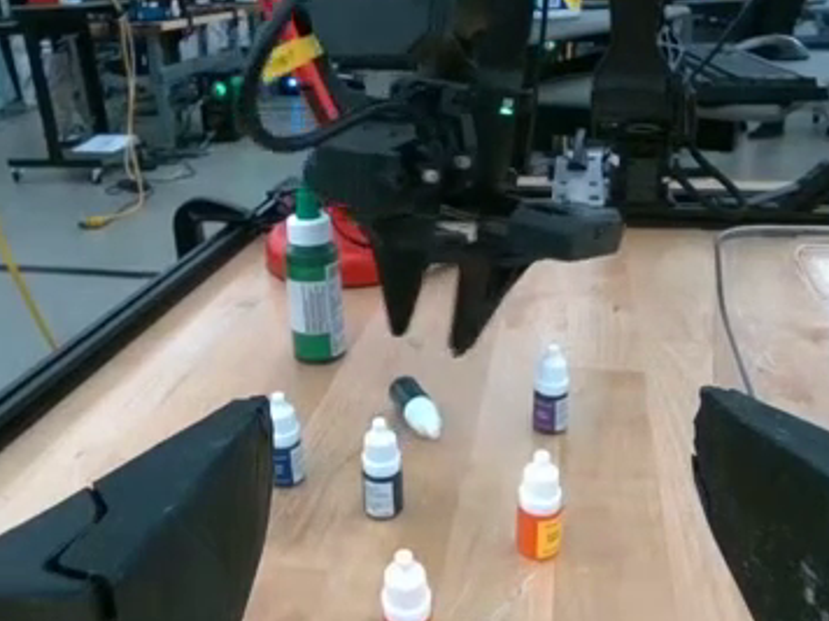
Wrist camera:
### The white-capped bottle at (x=380, y=445) doesn't move. Which way, right or left, does the small bottle at (x=539, y=494) need to travel in the image to reach it?
left

### what vertical direction in the picture gets the gripper away from the white-capped bottle at (x=380, y=445), down or up?
up

### Does forward motion of 5 inches put the gripper's fingertips on the far side of the point level with the small bottle at (x=539, y=494)?
no

